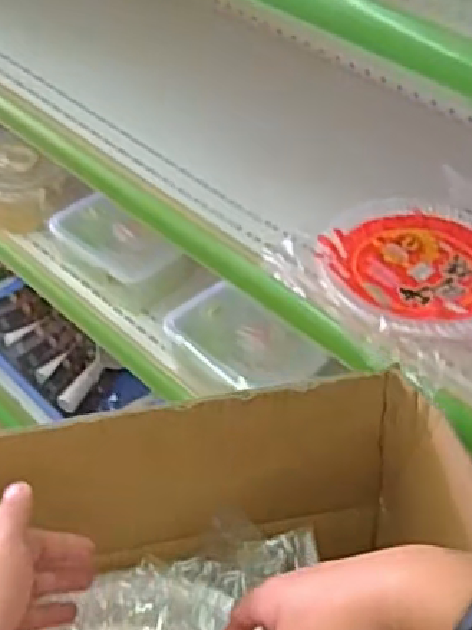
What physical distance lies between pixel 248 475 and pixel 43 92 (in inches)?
24.60

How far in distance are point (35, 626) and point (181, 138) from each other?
1.936ft

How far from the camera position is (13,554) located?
44.5 centimetres

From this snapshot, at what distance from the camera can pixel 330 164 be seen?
2.873ft

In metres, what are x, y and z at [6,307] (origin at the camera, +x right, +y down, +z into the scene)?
(-0.454, -0.014, 1.614)

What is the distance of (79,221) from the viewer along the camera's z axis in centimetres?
121.2

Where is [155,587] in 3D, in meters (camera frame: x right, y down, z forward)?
(-0.062, 0.209, 0.626)

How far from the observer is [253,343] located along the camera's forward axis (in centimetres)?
101.7

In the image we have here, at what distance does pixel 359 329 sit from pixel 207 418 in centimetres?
18.3

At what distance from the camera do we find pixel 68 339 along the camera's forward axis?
61.35 inches

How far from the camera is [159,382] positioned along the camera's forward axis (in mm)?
1092

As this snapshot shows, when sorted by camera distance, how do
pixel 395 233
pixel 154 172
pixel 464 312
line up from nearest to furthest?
pixel 464 312 → pixel 395 233 → pixel 154 172

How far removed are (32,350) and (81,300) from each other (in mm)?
340

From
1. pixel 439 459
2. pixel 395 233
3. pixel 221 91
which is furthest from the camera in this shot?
pixel 221 91

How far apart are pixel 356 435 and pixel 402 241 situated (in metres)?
0.245

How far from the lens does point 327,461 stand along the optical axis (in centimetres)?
64.2

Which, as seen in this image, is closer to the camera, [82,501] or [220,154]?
[82,501]

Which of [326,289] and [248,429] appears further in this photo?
[326,289]

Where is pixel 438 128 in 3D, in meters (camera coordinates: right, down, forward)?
(0.229, -0.212, 0.944)

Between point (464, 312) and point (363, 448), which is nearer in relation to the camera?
point (363, 448)

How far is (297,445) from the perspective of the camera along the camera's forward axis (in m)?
0.624

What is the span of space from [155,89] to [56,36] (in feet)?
0.873

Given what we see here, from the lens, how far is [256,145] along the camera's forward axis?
0.929 metres
